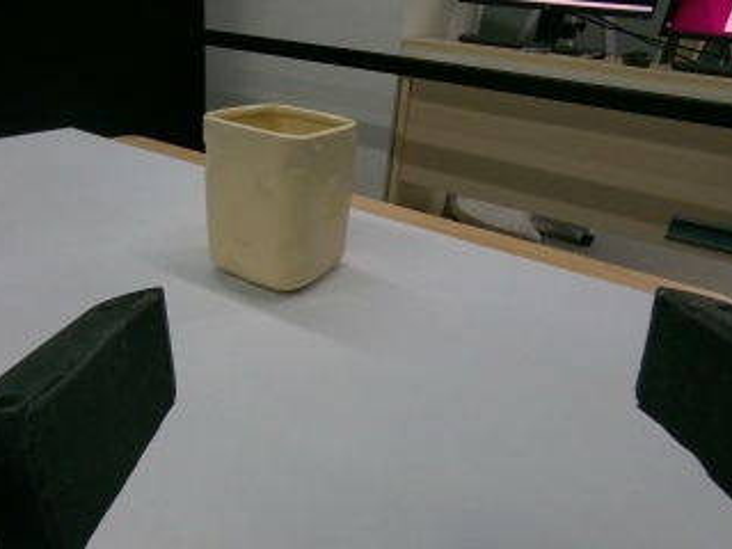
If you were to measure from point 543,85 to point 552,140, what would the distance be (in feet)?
1.106

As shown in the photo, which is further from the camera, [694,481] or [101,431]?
[694,481]

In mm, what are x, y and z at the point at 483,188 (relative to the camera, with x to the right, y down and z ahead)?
(355, -259, 1505)

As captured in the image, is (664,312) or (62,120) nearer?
(664,312)

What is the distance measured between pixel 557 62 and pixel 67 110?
4.128 ft

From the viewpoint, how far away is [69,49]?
4.107ft

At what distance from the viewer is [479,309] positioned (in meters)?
0.346

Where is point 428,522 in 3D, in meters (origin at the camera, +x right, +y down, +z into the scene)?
(0.025, 0.097, 0.195)

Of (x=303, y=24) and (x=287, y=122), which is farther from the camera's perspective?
(x=303, y=24)

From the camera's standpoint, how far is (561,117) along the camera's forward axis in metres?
1.313

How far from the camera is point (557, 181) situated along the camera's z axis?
1.392 meters

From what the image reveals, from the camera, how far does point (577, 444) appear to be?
24.0 cm

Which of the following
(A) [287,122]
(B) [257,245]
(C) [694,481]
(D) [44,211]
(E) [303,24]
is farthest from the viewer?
(E) [303,24]

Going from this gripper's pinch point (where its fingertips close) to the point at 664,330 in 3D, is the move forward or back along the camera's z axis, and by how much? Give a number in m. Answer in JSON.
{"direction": "back", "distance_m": 0.028}

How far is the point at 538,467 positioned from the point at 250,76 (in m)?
1.715

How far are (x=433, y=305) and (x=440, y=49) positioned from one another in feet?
3.934

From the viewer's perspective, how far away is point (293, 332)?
300mm

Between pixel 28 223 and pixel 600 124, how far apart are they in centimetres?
128.8

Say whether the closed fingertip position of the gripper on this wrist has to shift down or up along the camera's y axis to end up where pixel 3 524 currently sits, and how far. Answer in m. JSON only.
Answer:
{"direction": "down", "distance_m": 0.023}

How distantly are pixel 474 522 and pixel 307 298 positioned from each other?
0.183 meters

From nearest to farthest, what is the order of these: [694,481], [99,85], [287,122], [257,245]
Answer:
[694,481] < [257,245] < [287,122] < [99,85]

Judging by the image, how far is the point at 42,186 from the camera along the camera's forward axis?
0.470 metres

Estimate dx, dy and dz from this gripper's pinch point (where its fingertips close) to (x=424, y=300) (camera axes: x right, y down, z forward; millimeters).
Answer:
(33, 12, 237)

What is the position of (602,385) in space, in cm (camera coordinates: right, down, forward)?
(13.5, 6.3, 28.3)

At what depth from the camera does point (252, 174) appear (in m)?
0.300

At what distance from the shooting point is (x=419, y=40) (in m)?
1.395

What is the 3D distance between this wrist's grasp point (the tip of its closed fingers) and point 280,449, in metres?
0.136
